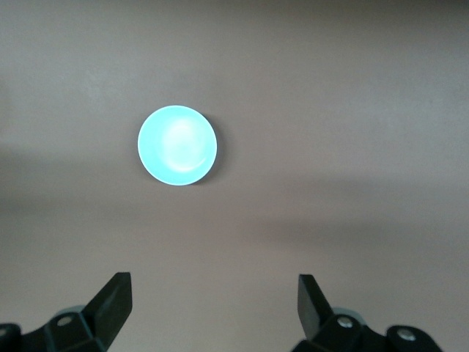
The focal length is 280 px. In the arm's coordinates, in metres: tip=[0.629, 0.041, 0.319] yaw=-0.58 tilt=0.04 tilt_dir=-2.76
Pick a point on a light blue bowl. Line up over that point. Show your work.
Light blue bowl: pixel (176, 137)
Spot straight below the gripper: (232, 184)
Error right in the picture ≈ -0.089 m
Error up in the picture ≈ 0.079 m
Picture right, in the arm's axes = (cos(yaw), sin(yaw)) = (cos(-0.58), sin(-0.58)) = (0.836, -0.548)
Picture up, in the arm's axes = (-sin(yaw), cos(yaw)) = (0.548, 0.836)
Move = error right × picture right + error up × picture up = -0.089 × (0.836, -0.548) + 0.079 × (0.548, 0.836) = (-0.031, 0.115) m
Goal = tip + move = (0.629, 0.041) + (-0.031, 0.115) = (0.598, 0.156) m
Length of the move = √((-0.031)² + 0.115²) = 0.119 m
Already lined up (within 0.02 m)? 0.119 ≥ 0.02, so no
